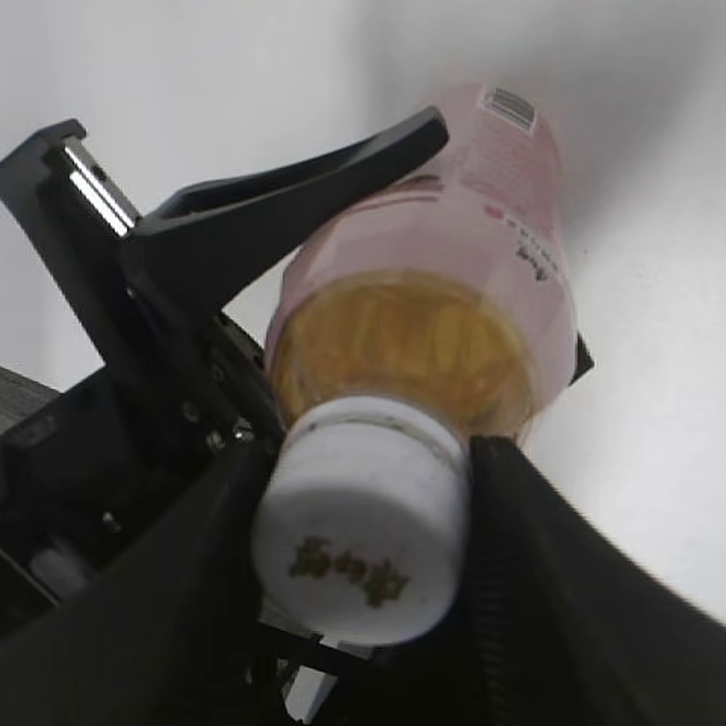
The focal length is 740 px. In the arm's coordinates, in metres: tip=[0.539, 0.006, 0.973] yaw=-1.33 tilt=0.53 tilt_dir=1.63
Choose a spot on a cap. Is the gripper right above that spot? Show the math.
Cap: at (366, 522)
Spot straight below the gripper: (617, 254)
Gap right in the picture ~ 0.014 m (measured in the arm's xy plane; from this camera angle, the point appears left of the landing spot)
Gap up in the picture ~ 0.014 m (measured in the arm's xy plane; from this camera angle, the point appears below the landing spot)
Picture right, in the arm's axes = (cos(yaw), sin(yaw)) = (cos(-1.33), sin(-1.33)) = (0.238, -0.971)
Picture up, in the arm's axes = (-sin(yaw), cos(yaw)) = (0.971, 0.238)
Move = gap right * picture right + gap up * picture up = 0.014 * (0.238, -0.971) + 0.014 * (0.971, 0.238) = (0.017, -0.010) m
New position = tip + move = (0.539, 0.006) + (0.017, -0.010) = (0.556, -0.004) m
Distance to move = sqrt(0.017**2 + (-0.010)**2) = 0.01972 m
Lined up (within 0.02 m)? 0.01972 < 0.02, so yes
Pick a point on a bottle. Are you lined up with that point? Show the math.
Bottle: at (427, 324)
Spot straight below the gripper: (617, 254)
Gap right in the picture ~ 0.007 m (measured in the arm's xy plane; from this camera angle, the point appears left of the landing spot)
Gap up in the picture ~ 0.028 m (measured in the arm's xy plane; from this camera angle, the point appears below the landing spot)
Picture right, in the arm's axes = (cos(yaw), sin(yaw)) = (cos(-1.33), sin(-1.33)) = (0.238, -0.971)
Picture up, in the arm's axes = (-sin(yaw), cos(yaw)) = (0.971, 0.238)
Move = gap right * picture right + gap up * picture up = 0.007 * (0.238, -0.971) + 0.028 * (0.971, 0.238) = (0.029, 0.000) m
New position = tip + move = (0.539, 0.006) + (0.029, 0.000) = (0.568, 0.006) m
Distance to move = sqrt(0.029**2 + 0.000**2) = 0.029 m
Lined up (within 0.02 m)? 0.029 >= 0.02, so no
